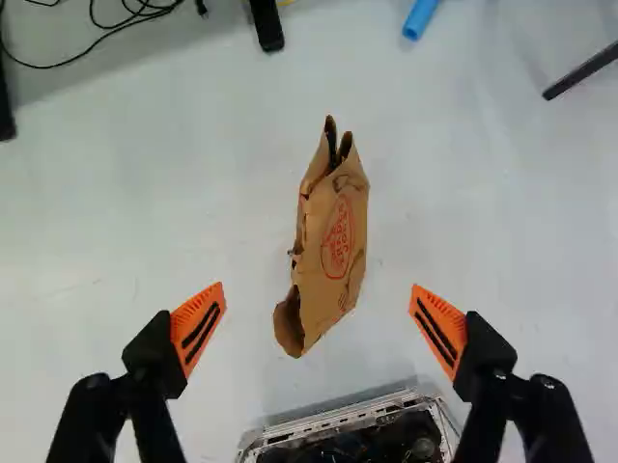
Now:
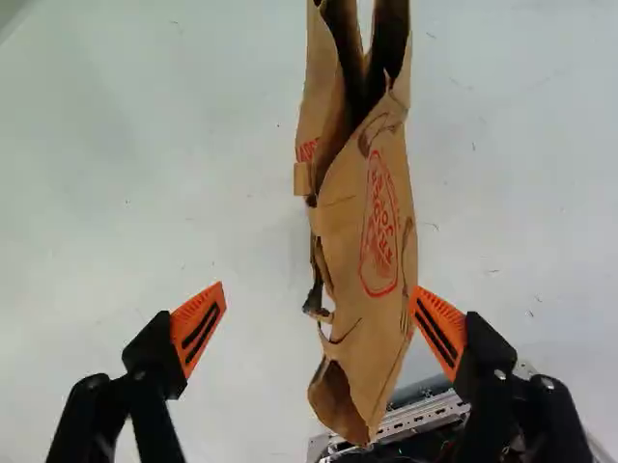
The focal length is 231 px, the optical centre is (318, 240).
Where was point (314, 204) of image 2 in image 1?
[307, 198]
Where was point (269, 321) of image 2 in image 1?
[242, 311]
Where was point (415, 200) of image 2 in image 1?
[369, 241]
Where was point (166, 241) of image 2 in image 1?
[186, 228]
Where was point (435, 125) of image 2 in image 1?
[388, 198]
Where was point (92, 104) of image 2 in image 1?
[175, 127]
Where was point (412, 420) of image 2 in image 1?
[338, 421]
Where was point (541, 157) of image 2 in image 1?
[449, 233]
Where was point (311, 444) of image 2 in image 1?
[244, 436]
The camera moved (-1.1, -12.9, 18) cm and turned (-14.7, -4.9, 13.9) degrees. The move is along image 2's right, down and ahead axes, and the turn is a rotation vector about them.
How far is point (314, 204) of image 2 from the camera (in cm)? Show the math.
In image 1: (307, 198)
Lens distortion: small
With the camera's turn undone = (307, 198) rotated by (14.7, 4.9, -13.9) degrees = (308, 135)
Disparity in y = 135 - 204 = -69 px
Pixels from centre = 135 - 240 = -105 px
Depth = (focal length × move down - pixels from centre × move ahead) / disparity = (231 × (-12.9) - (-105) × 18) / (-69) = (-2979.9 - (-1890)) / (-69) = -1089.9 / (-69) = 15.8 cm
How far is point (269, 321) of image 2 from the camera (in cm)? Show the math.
In image 1: (242, 311)
Lens distortion: small
With the camera's turn undone = (242, 311) rotated by (14.7, 4.9, -13.9) degrees = (277, 262)
Disparity in y = 262 - 321 = -59 px
Pixels from centre = 262 - 240 = 22 px
Depth = (focal length × move down - pixels from centre × move ahead) / disparity = (231 × (-12.9) - 22 × 18) / (-59) = (-2979.9 - 396) / (-59) = -3375.9 / (-59) = 57.2 cm
